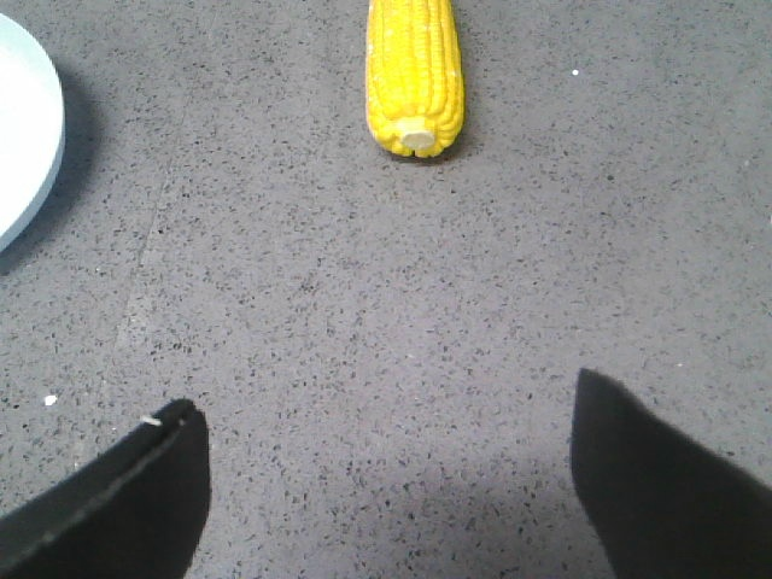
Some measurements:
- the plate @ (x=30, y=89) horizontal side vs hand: left
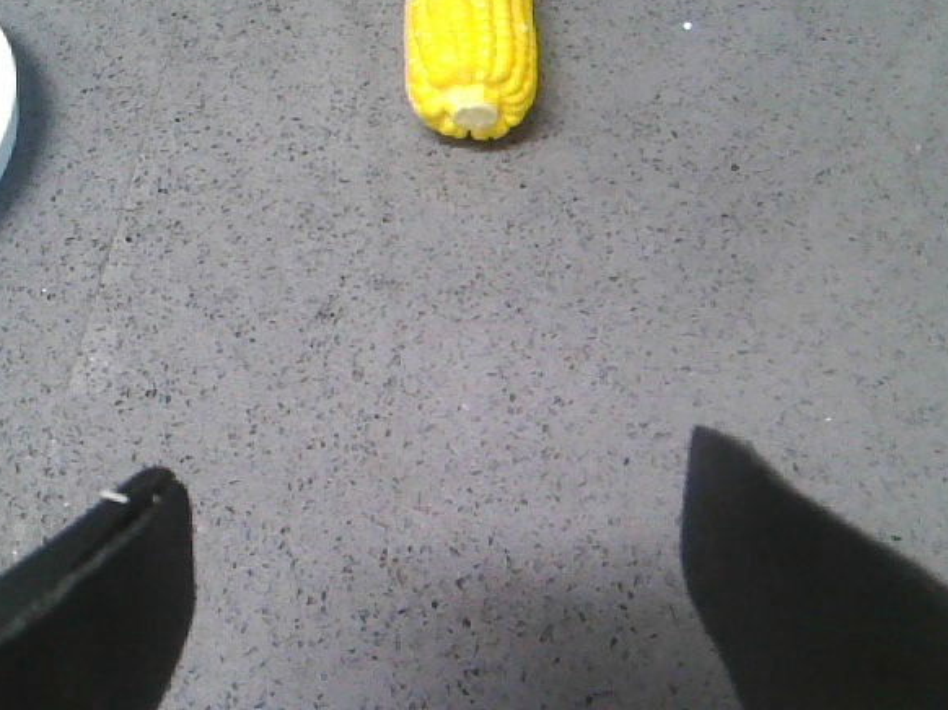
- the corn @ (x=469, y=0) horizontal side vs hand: right
